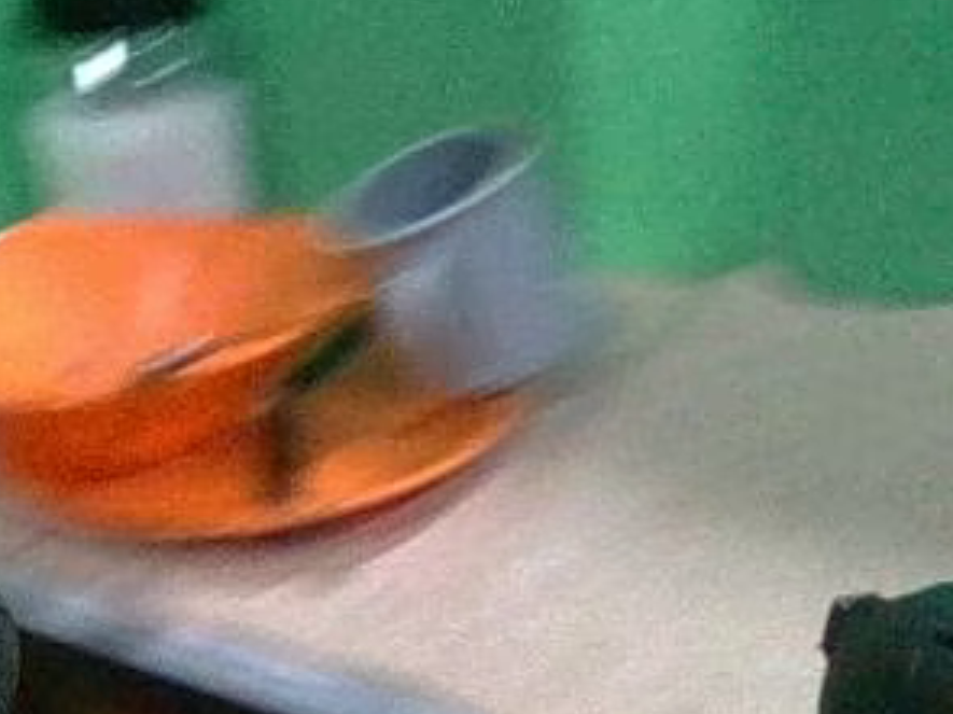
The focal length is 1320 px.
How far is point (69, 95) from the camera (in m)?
0.620
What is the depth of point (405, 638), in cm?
38.4
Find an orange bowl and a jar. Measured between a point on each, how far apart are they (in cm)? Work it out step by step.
Orange bowl: at (50, 331), depth ≈ 54.7 cm
Jar: at (137, 127), depth ≈ 61.9 cm
Offset in the image plane ≈ 11.0 cm
Depth offset = 61.9 - 54.7 = 7.2 cm
Straight-line distance = sqrt(offset in the image plane^2 + depth offset^2) = sqrt(11.0^2 + 7.2^2) = 13.1 cm
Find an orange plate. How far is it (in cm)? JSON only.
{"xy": [389, 437], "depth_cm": 47.1}
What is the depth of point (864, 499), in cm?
42.5
